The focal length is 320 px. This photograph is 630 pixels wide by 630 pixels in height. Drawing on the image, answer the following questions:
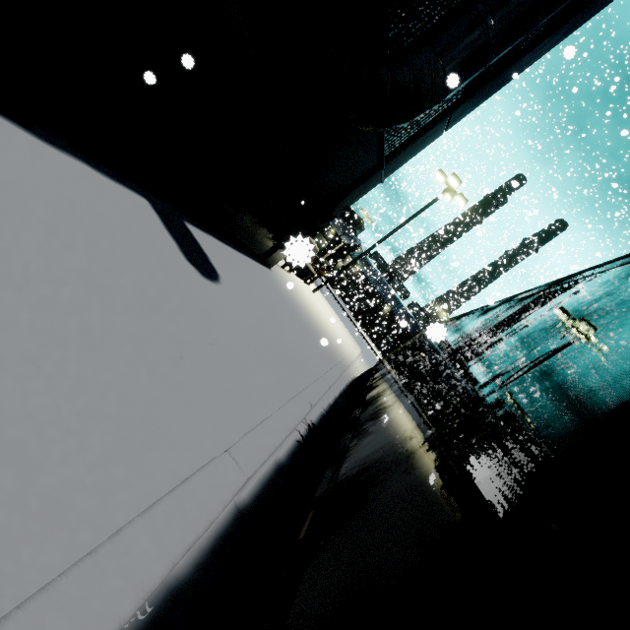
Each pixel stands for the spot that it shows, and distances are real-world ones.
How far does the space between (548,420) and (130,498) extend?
2232 millimetres

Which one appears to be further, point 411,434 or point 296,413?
point 296,413

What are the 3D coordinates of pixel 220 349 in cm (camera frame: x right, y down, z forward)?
(-124, 46, 411)

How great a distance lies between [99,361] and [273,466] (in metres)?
2.36

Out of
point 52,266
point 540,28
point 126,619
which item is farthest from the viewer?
point 540,28

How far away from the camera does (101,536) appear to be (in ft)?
5.48

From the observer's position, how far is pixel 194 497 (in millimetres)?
2277

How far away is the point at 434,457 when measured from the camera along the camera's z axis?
1388 millimetres

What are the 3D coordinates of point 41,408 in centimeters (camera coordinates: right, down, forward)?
(-157, 53, 181)

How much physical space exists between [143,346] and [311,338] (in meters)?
7.12

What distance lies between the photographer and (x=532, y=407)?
4.07 feet

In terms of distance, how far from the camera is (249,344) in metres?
5.13

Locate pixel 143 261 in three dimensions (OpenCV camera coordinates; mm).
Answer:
(-2094, -654, 3840)

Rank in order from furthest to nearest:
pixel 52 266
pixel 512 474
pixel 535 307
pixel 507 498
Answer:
1. pixel 535 307
2. pixel 52 266
3. pixel 512 474
4. pixel 507 498

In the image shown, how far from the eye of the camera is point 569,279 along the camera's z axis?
122 inches

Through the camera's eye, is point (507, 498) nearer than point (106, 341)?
Yes

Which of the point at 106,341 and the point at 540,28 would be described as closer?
the point at 106,341

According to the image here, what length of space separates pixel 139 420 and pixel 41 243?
170 centimetres

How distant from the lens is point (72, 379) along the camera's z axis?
6.86 feet

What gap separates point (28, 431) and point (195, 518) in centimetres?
116

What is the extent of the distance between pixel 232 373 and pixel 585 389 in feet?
11.7

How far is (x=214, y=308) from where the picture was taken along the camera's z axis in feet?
15.8

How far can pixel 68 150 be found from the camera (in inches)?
158
